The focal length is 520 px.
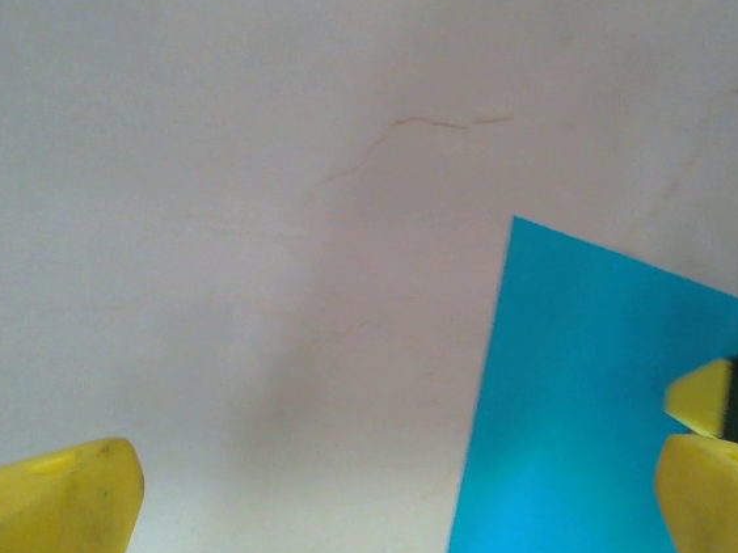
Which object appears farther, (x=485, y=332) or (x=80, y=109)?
(x=485, y=332)

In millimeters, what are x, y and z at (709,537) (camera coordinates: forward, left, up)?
(78, -53, -41)

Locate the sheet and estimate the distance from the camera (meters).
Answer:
[585, 417], 0.283 meters

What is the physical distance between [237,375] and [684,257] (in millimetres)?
277

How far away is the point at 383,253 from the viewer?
0.256 m

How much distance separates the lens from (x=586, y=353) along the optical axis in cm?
28.7

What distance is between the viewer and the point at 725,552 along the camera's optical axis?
2.93 inches

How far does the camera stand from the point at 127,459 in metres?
0.094

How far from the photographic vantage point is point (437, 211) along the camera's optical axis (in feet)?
0.874

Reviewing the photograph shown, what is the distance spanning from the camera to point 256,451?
0.230 meters

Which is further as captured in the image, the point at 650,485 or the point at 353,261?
the point at 650,485

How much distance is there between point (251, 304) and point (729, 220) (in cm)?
31.3

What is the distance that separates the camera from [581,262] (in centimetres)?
29.1

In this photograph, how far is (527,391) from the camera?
0.273 metres

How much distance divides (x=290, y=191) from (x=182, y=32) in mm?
87

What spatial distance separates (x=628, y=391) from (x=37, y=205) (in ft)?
1.025

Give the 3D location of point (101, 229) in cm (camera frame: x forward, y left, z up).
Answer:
(21.9, 11.2, 2.0)

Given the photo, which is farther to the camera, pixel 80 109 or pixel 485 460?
pixel 485 460
